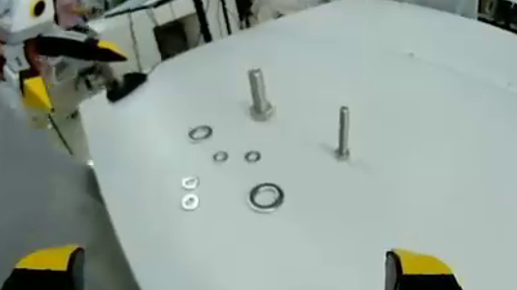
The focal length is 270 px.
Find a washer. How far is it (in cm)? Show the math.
Location: (271, 190)
Endpoints: (249, 197), (284, 197)
Span in the image = 284 - 249 = 35 px
True span ≈ 3.3 cm
Depth = focal length * true span / span in the image = 270 * 3.3 / 35 = 25.5 cm
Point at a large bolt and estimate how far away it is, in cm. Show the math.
Location: (262, 108)
Endpoints: (260, 71), (262, 120)
Span in the image = sqrt((262 - 260)^2 + (120 - 71)^2) = 49 px
True span ≈ 6.6 cm
Depth = focal length * true span / span in the image = 270 * 6.6 / 49 = 36.4 cm
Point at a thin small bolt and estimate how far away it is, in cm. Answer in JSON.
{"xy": [343, 154], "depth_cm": 27.2}
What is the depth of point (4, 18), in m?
0.232
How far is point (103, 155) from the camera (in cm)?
38.3
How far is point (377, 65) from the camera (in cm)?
42.9
